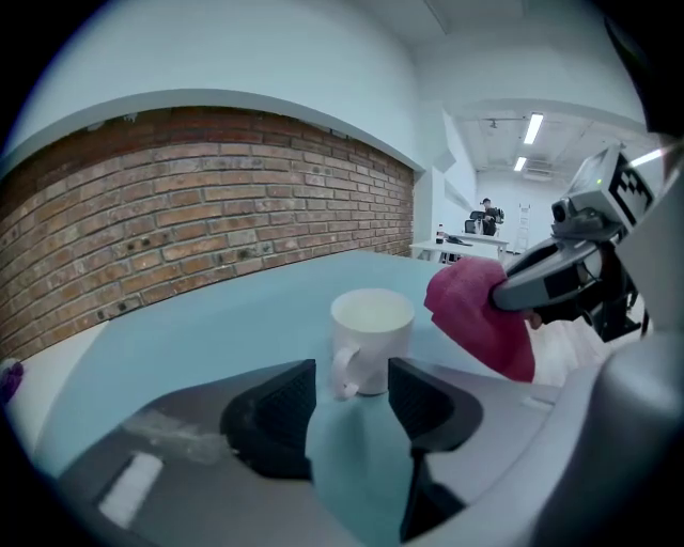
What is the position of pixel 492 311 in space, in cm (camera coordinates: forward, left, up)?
(11.7, -13.5, -3.0)

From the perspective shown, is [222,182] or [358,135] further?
[358,135]

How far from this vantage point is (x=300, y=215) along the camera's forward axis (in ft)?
2.271

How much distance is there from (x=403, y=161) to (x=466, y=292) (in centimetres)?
136.2

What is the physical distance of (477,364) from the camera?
0.163m

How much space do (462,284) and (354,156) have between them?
99.5 centimetres

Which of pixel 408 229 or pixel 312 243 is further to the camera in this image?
pixel 408 229

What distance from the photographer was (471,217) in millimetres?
2476

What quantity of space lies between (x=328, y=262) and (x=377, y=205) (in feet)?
2.073

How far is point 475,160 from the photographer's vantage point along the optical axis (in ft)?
10.457

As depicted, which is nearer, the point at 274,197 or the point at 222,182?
the point at 222,182

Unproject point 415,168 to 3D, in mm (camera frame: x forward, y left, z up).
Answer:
(1181, -610, 974)

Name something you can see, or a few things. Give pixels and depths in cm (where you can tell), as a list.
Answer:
- brick wall (193, 204)
- mug (371, 341): 11.5 cm

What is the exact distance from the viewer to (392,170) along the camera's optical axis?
1080 mm

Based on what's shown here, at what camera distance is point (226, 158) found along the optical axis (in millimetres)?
420

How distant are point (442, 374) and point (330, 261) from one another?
26.77 inches

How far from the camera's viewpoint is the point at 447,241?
49.54 inches

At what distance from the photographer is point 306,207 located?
2.294ft
